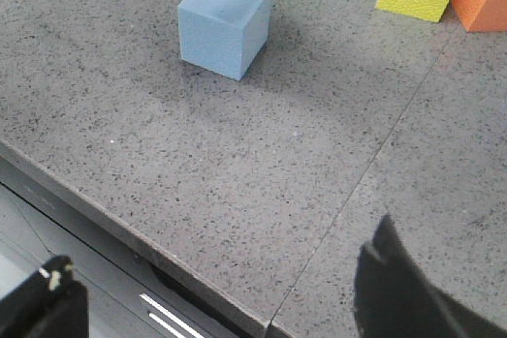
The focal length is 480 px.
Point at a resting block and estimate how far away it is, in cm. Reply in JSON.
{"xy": [222, 20], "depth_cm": 37.3}
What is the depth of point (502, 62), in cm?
43.2
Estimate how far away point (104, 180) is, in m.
0.362
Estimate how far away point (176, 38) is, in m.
0.450
